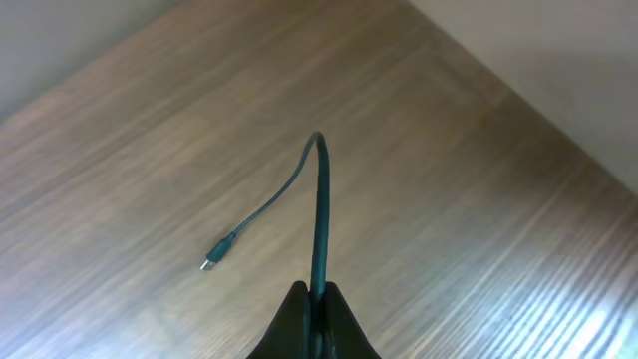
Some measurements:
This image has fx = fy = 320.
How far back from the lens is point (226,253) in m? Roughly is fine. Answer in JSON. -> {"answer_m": 0.35}
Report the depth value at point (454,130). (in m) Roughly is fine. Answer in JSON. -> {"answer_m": 0.39}
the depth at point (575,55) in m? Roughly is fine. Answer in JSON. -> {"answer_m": 0.34}
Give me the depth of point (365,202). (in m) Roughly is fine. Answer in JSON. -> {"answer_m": 0.37}
